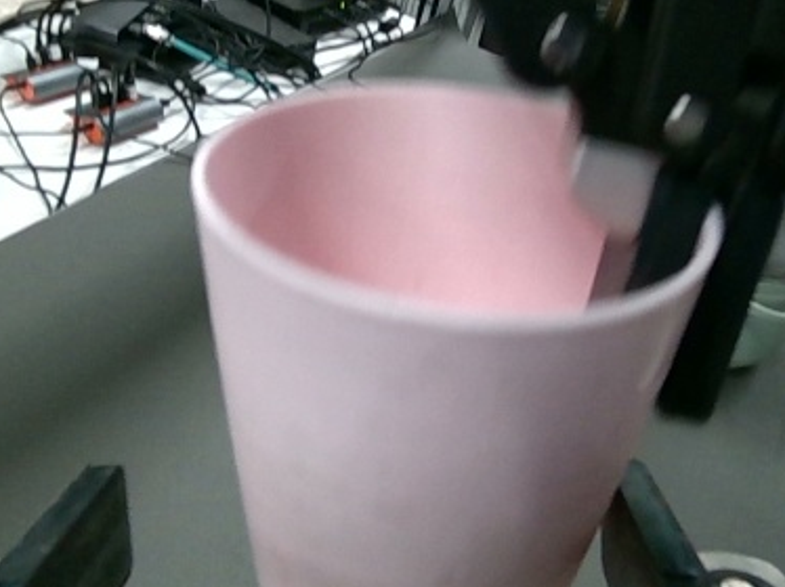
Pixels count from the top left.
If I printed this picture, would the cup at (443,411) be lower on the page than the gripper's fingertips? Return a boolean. False
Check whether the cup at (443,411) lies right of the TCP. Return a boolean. True
